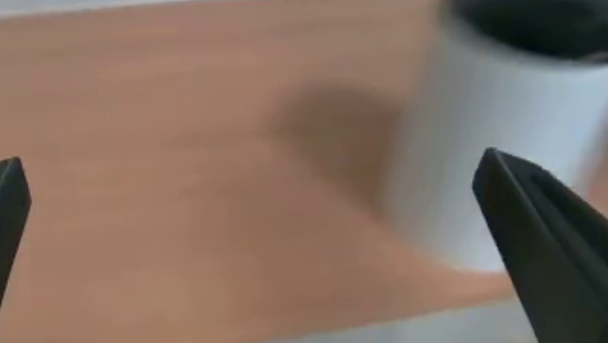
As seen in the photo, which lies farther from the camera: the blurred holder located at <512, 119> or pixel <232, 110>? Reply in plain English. Pixel <232, 110> is the farther one.
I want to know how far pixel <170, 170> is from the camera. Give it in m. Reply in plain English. Pixel <170, 170> sits about 0.613 meters away.
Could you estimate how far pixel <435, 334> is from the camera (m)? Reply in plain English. Approximately 0.610 meters.
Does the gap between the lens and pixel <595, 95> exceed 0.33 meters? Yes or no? Yes.
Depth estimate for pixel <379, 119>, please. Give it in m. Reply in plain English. Pixel <379, 119> sits about 0.739 meters away.
